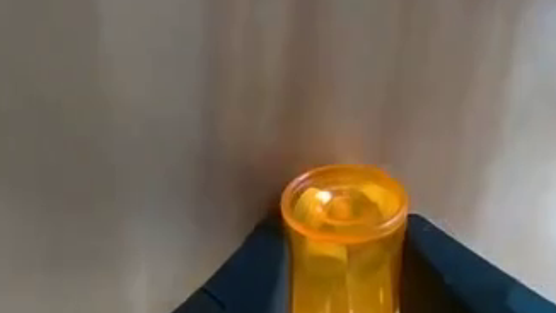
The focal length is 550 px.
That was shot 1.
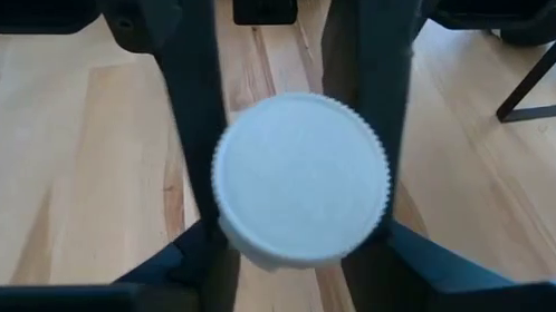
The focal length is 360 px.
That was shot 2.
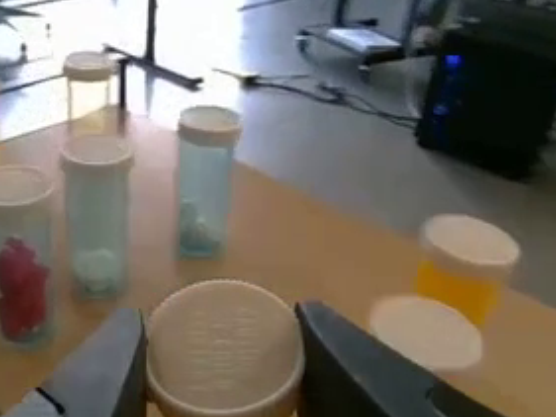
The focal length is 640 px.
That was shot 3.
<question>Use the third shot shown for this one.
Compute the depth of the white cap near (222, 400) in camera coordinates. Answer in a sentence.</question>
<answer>From the look of it, the white cap near (222, 400) is 0.091 m from the camera.</answer>
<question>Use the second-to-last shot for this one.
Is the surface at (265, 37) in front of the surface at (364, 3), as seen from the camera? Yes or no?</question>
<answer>no</answer>
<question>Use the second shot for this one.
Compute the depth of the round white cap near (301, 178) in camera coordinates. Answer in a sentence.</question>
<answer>The distance from the camera to the round white cap near (301, 178) is 0.061 m.</answer>
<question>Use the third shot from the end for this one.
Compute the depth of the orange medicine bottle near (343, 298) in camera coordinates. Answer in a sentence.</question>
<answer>The picture puts the orange medicine bottle near (343, 298) at a depth of 0.091 m.</answer>
